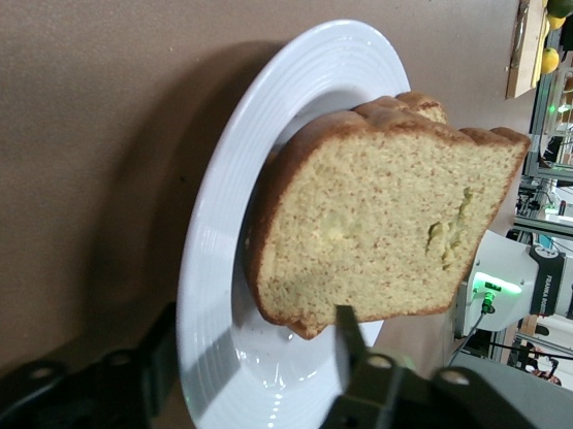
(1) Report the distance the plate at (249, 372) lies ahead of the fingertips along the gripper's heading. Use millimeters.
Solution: 17 mm.
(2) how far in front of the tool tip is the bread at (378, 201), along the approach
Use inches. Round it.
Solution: 1 in.
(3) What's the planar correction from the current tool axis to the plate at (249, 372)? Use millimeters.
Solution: 7 mm left, 25 mm down.
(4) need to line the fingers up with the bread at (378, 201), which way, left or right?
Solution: Right.
